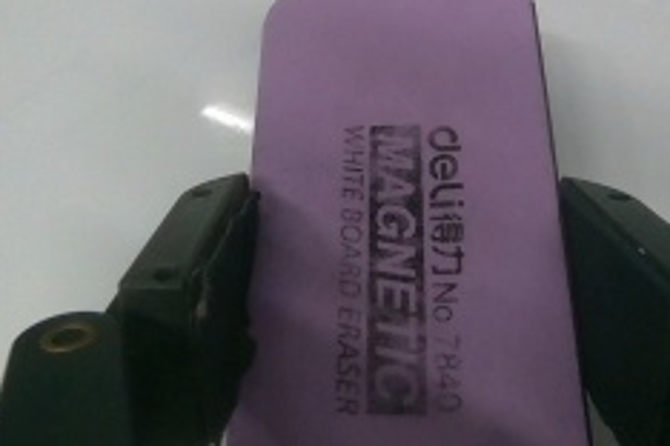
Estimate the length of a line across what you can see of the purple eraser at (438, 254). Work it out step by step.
True size: about 4.2 cm
Endpoints: (259, 254), (562, 254)
Size in pixels = 562 - 259 = 303 px
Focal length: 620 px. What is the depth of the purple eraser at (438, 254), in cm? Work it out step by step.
Depth = focal length * true size / size in pixels = 620 * 4.2 / 303 = 8.6 cm
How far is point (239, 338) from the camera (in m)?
0.085
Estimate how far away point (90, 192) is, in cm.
14.3
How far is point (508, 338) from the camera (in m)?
0.081
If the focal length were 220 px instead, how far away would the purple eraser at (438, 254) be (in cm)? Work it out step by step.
Depth = focal length * true size / size in pixels = 220 * 4.2 / 303 = 3.0 cm
